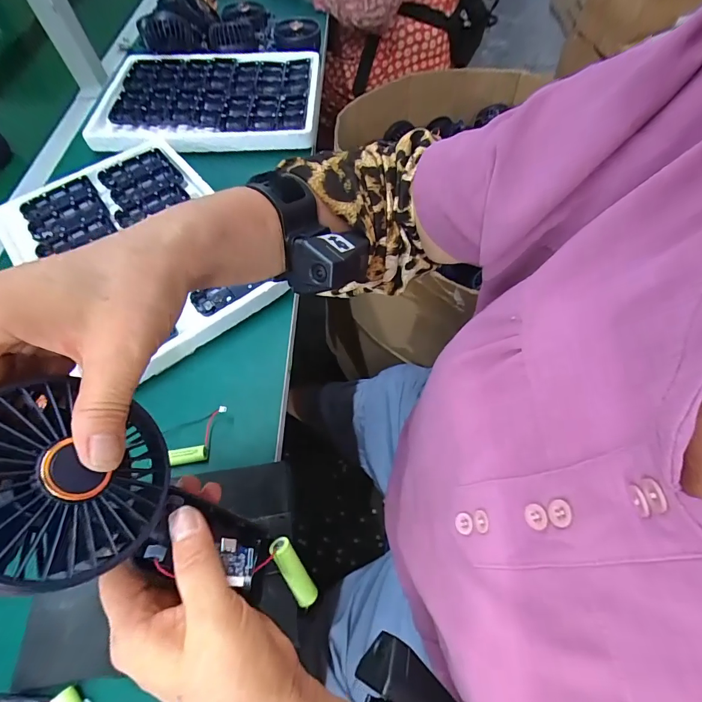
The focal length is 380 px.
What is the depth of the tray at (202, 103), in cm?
62.2
